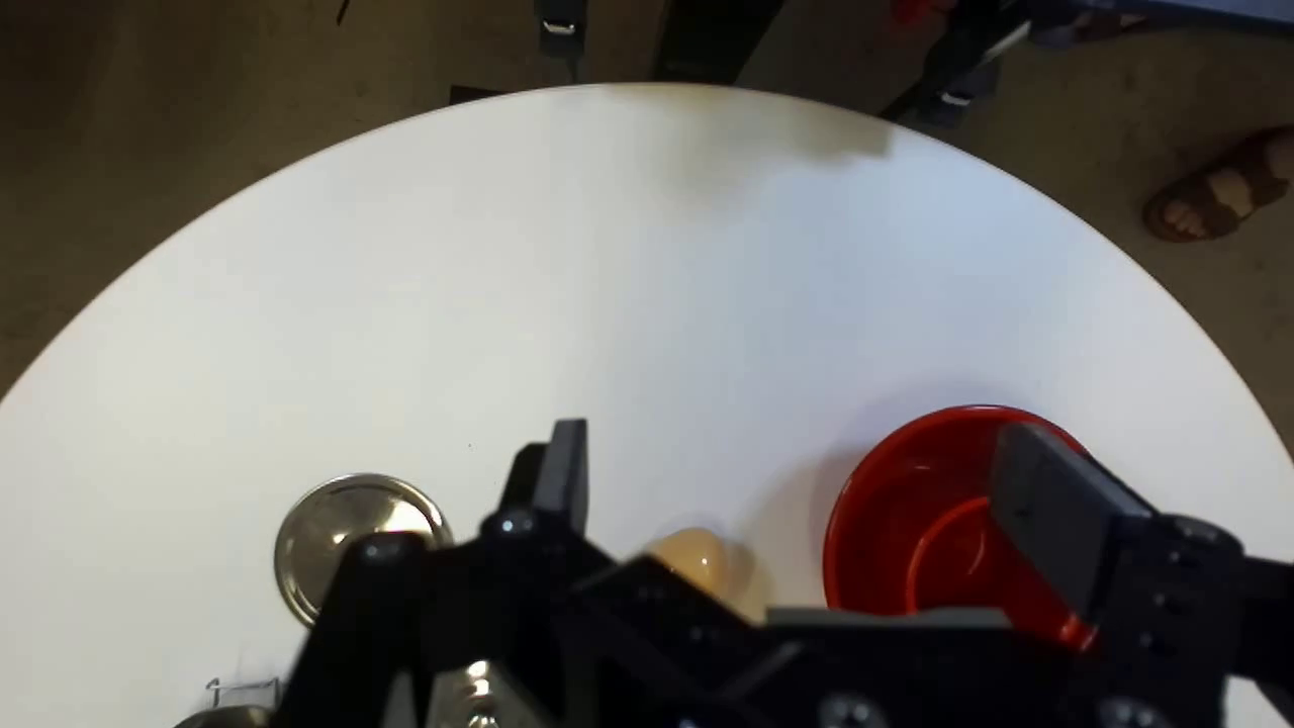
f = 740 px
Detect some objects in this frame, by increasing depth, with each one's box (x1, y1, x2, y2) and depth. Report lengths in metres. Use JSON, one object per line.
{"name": "red bowl", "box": [823, 405, 1092, 648], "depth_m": 0.374}
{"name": "round metal lid", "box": [274, 473, 453, 627], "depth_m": 0.407}
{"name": "brown sandal", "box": [1143, 126, 1294, 243], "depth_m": 1.158}

